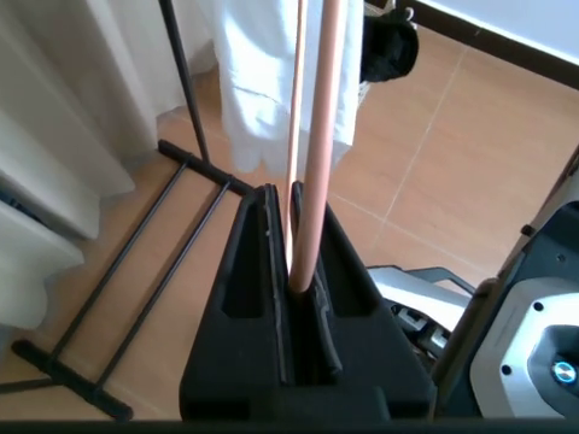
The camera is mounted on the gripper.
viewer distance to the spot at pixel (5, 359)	105 cm.
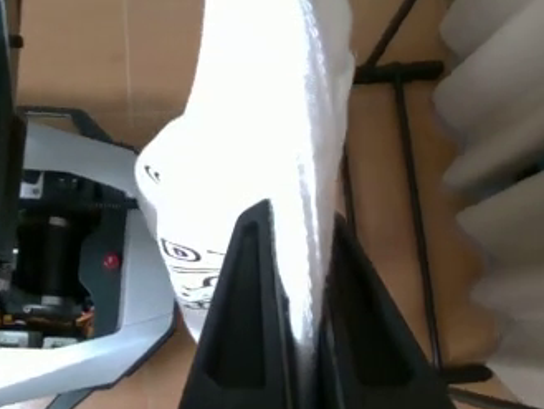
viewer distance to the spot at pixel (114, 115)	126 cm.
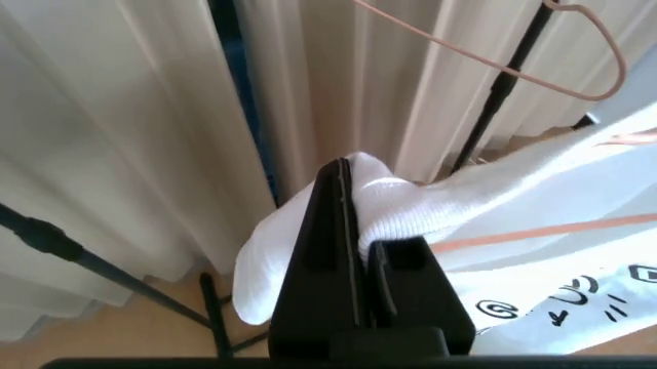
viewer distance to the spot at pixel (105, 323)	114 cm.
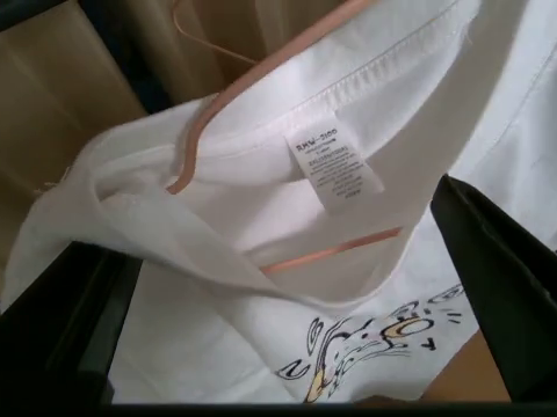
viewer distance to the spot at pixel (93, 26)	48 cm.
